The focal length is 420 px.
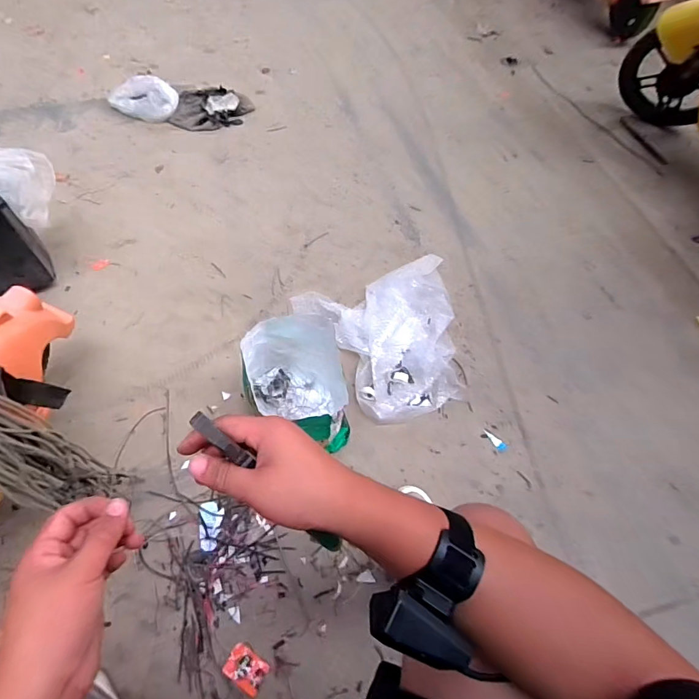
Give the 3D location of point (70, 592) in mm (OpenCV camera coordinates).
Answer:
(-188, 163, 265)

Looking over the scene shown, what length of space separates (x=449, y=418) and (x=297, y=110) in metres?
1.42

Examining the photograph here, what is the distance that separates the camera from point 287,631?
77.8cm

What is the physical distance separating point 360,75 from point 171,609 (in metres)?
2.14

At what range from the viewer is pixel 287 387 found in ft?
3.33

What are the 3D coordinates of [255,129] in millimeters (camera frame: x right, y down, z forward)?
(-383, -882, 1624)

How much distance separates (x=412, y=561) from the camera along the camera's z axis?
0.31 metres

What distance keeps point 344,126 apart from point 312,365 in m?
1.13

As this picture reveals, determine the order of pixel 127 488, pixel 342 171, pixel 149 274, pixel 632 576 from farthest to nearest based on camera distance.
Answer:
pixel 342 171 > pixel 149 274 > pixel 632 576 > pixel 127 488

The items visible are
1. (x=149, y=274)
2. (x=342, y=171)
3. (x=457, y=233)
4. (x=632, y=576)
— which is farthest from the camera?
(x=342, y=171)

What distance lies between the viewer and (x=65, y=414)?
0.92 meters

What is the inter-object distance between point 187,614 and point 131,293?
807 mm

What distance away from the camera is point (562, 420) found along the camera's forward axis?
41.45 inches

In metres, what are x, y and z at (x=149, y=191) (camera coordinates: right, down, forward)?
(-0.694, -0.548, 1.363)

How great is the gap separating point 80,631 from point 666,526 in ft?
3.67

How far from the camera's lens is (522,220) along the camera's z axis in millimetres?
1514

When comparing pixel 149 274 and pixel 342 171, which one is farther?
pixel 342 171

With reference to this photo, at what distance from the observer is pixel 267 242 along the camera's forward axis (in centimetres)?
128.1

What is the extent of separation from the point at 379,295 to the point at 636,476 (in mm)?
715

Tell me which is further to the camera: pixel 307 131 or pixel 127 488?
pixel 307 131

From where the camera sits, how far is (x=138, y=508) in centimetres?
82.7

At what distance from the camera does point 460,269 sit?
135.8 cm
